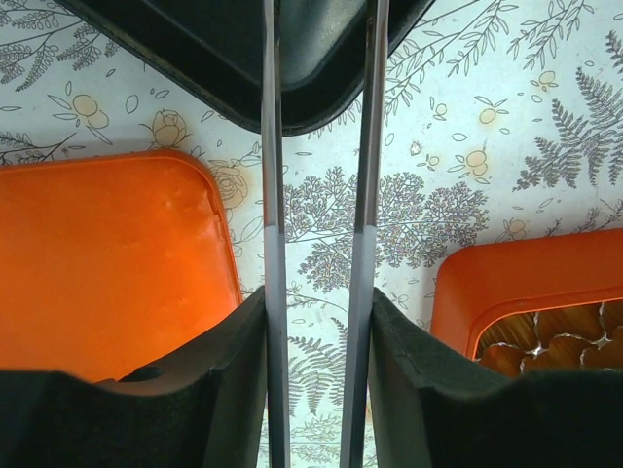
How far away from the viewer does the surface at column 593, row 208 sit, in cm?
25.9 centimetres

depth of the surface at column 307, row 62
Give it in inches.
7.7 inches

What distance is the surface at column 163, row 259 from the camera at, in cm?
24.7 centimetres

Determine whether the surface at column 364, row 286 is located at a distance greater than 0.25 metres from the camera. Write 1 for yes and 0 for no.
0

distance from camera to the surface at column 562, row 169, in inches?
9.5 inches

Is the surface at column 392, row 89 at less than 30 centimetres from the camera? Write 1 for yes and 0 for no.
1

